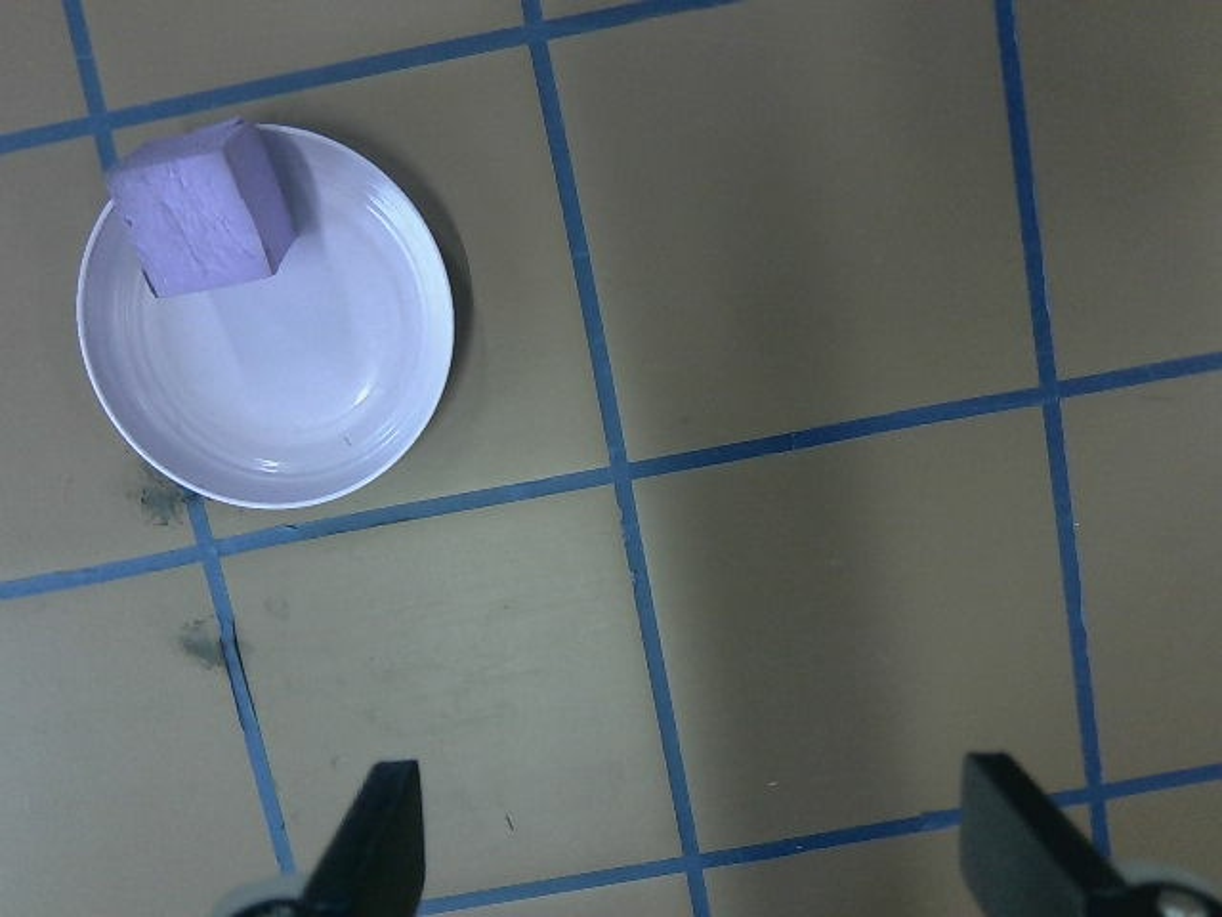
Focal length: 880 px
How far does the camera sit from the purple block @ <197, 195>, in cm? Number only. 40.7
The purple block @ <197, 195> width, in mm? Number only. 75
